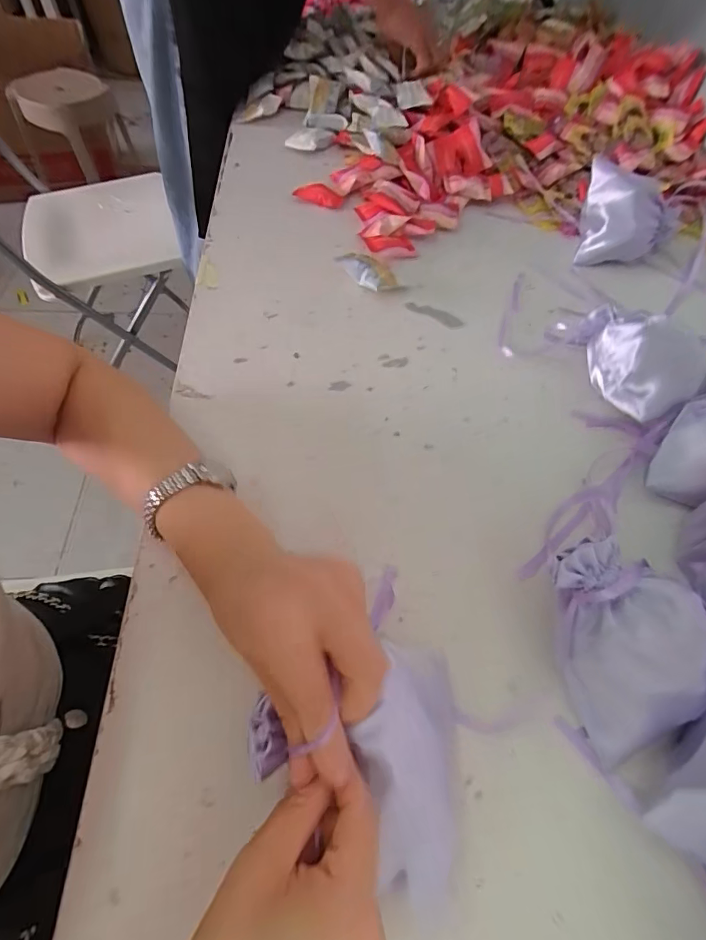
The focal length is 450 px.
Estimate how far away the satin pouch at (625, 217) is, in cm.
52.8
